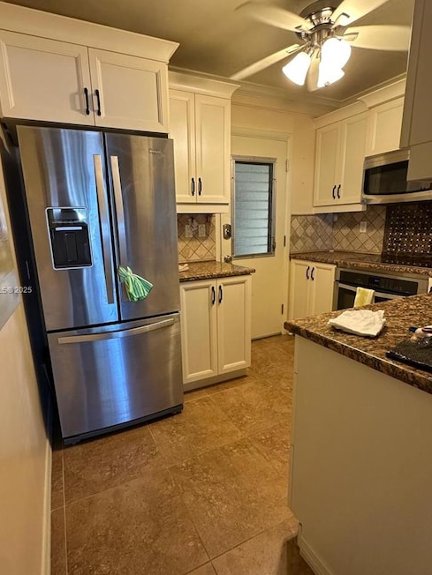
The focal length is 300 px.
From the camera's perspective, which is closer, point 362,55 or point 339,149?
point 362,55

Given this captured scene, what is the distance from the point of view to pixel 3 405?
0.85 m

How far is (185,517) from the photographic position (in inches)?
54.5

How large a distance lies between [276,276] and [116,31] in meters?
2.59

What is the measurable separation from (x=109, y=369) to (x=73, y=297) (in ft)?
1.67

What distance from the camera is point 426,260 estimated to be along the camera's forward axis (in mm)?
2813

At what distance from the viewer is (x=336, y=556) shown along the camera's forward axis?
3.53 ft

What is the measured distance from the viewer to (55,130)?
1.48 metres

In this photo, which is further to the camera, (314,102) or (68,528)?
(314,102)

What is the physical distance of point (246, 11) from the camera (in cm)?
185

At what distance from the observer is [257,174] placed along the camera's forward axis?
321 centimetres

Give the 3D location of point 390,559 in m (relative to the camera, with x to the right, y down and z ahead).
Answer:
(0.50, 0.78, 0.88)

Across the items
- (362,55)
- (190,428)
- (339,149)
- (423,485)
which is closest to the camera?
(423,485)

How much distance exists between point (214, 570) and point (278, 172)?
325 cm

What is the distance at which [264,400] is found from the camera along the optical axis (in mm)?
2327

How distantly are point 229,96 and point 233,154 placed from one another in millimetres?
624

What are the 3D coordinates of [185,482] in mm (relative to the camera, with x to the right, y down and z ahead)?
(-162, 1036, 1568)

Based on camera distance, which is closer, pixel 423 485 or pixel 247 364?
pixel 423 485

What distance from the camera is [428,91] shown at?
68cm

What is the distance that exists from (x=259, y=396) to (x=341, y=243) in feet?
7.40

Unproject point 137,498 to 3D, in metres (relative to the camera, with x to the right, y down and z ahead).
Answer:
(-0.40, 1.06, 1.47)

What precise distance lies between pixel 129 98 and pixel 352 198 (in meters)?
2.30

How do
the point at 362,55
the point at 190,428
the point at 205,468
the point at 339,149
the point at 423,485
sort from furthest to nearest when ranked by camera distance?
the point at 339,149
the point at 362,55
the point at 190,428
the point at 205,468
the point at 423,485
